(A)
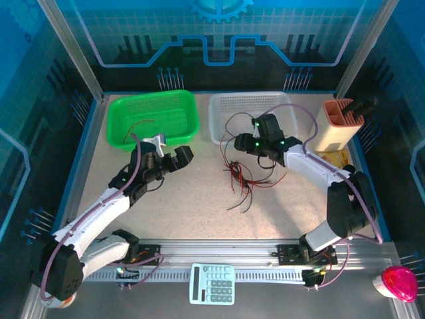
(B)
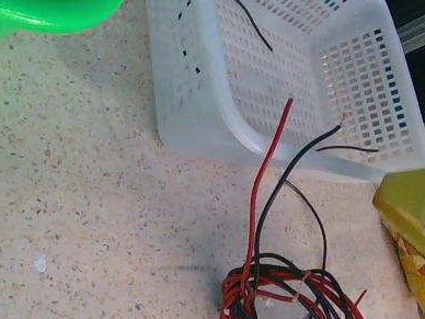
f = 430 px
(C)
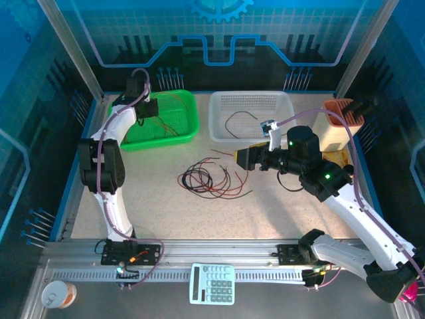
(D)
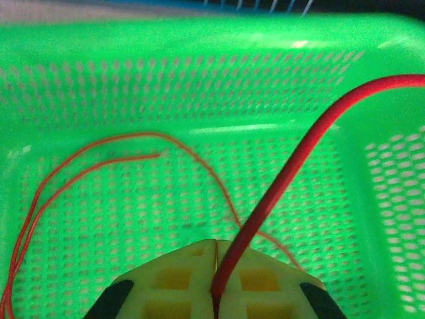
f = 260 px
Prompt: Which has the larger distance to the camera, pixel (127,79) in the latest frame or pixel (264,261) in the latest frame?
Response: pixel (127,79) in the latest frame

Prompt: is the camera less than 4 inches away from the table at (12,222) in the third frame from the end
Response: nope

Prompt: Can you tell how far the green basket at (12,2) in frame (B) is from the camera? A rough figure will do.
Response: around 7 inches

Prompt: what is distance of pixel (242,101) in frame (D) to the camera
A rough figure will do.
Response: around 8 inches

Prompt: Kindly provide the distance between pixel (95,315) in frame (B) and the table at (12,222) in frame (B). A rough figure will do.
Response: around 3 inches

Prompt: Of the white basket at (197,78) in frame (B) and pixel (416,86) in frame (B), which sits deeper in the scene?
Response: pixel (416,86) in frame (B)

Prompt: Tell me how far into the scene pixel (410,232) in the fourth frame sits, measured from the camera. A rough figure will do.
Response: around 8 inches

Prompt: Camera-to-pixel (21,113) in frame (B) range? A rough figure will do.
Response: around 10 inches

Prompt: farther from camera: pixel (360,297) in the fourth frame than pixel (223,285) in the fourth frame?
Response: yep

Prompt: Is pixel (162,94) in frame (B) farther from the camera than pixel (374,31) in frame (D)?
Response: yep

